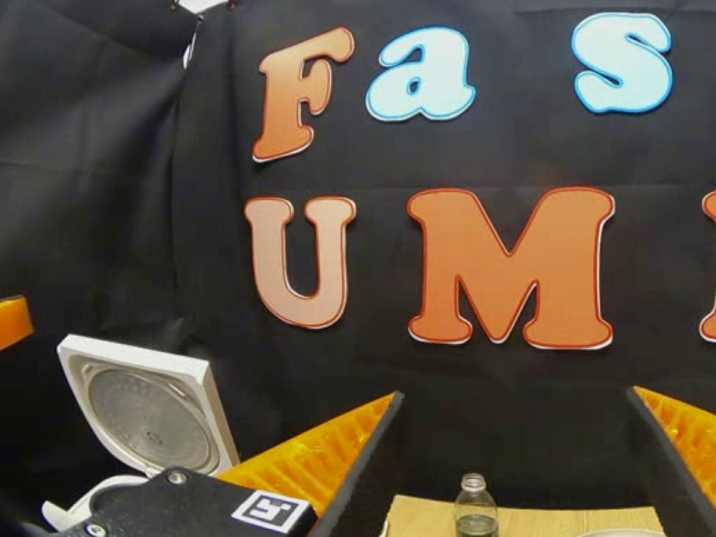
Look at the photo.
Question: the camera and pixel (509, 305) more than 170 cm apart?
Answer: no

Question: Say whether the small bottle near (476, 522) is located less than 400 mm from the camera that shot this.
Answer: no

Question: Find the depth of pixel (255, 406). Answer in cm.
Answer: approximately 107.7 cm

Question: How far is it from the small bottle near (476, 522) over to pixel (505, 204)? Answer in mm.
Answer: approximately 599 mm

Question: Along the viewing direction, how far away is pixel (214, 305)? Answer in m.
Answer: approximately 1.106 m

